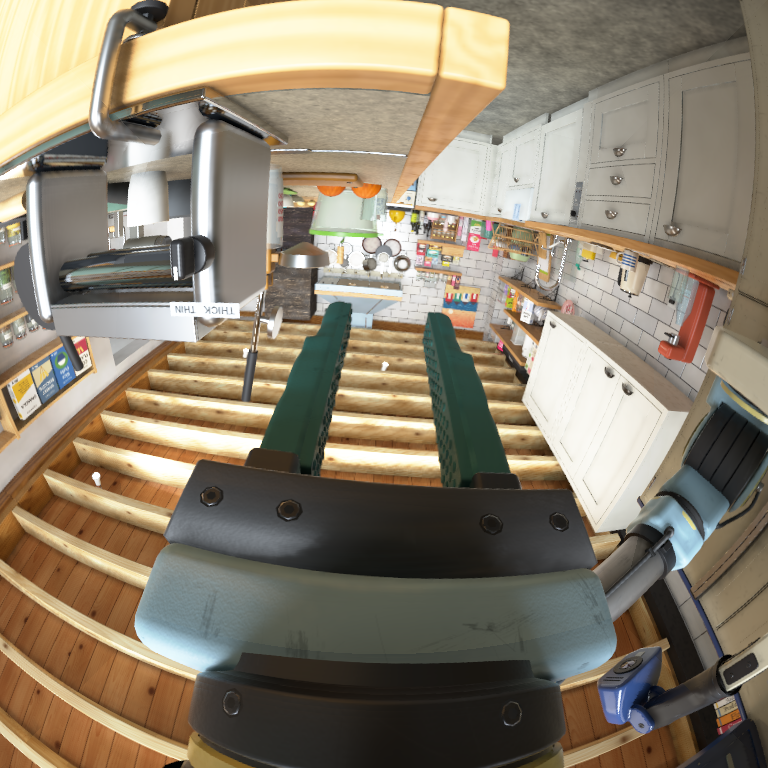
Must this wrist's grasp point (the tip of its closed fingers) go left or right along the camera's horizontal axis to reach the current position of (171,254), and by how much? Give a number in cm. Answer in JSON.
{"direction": "left", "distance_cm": 11.1}

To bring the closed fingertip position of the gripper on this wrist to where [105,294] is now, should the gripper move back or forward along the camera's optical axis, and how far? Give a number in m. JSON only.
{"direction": "forward", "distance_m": 0.039}

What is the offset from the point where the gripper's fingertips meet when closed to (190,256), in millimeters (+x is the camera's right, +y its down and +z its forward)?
(-104, -37, -12)

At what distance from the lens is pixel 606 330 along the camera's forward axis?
6.708 feet

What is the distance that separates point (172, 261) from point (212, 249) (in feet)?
0.087

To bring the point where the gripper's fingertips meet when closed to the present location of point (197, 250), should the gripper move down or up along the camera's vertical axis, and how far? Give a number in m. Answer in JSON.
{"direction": "up", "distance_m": 0.042}

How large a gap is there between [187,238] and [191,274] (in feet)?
0.066

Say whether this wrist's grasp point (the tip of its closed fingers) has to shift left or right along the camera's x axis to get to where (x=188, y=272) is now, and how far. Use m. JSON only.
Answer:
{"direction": "left", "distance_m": 0.105}

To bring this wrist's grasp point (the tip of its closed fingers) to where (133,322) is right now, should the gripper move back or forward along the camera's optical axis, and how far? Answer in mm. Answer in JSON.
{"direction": "forward", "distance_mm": 28}

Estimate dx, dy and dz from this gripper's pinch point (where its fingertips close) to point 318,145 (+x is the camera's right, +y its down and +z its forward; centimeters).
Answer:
(-6.6, -20.1, 10.8)

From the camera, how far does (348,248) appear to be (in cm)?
376.2

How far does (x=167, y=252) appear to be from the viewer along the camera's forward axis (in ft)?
0.633

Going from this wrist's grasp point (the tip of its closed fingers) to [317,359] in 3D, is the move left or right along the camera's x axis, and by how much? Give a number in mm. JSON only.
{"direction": "left", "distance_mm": 25}

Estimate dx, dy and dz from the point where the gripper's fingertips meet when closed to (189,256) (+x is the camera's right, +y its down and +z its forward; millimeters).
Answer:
(-104, -37, -13)

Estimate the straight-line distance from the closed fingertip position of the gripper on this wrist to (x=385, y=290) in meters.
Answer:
3.526

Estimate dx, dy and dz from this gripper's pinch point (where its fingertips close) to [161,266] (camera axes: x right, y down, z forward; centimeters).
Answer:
(-15.4, -5.0, 2.5)

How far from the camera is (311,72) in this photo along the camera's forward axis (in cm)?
10.3

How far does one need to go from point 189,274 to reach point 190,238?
2.0 centimetres

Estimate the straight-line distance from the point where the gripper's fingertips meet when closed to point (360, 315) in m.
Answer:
3.843

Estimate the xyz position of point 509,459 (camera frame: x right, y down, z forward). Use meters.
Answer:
(0.794, 0.478, 2.043)
